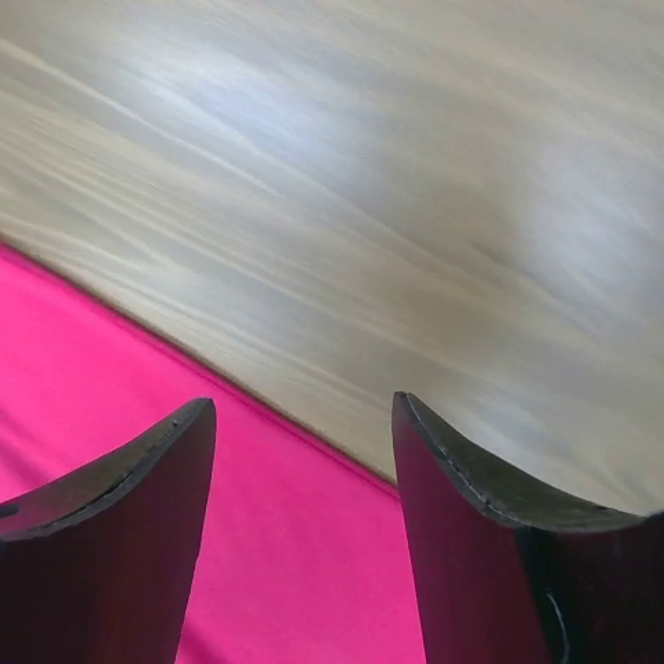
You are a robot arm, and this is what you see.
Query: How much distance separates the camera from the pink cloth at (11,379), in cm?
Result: 26.9
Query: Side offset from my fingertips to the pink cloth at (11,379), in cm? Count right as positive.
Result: -14.8
